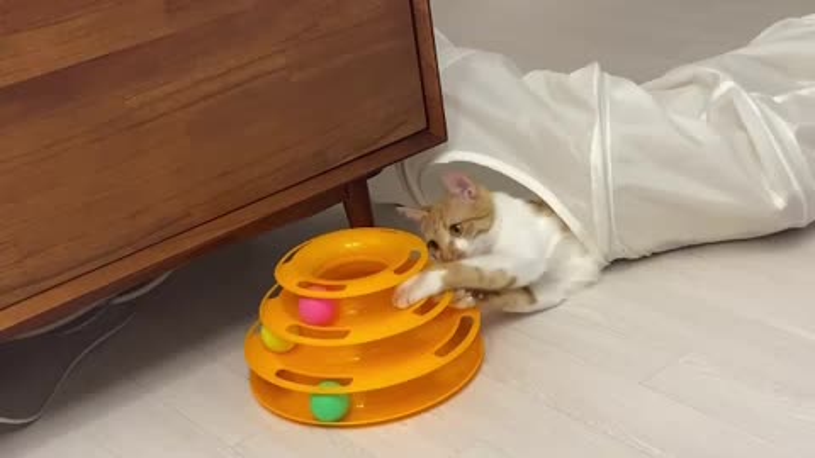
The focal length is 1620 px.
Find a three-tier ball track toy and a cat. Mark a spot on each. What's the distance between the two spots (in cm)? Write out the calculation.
Three-tier ball track toy: pixel (357, 335), depth ≈ 165.6 cm
Cat: pixel (496, 251), depth ≈ 179.9 cm
Gap in the image plane ≈ 17.1 cm
Depth gap = 179.9 - 165.6 = 14.3 cm
Distance = √(gap in the image plane² + depth gap²) = √(17.1² + 14.3²) = 22.3 cm
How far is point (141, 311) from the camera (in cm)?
198.1
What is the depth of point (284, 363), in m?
1.701
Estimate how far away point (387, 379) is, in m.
1.652
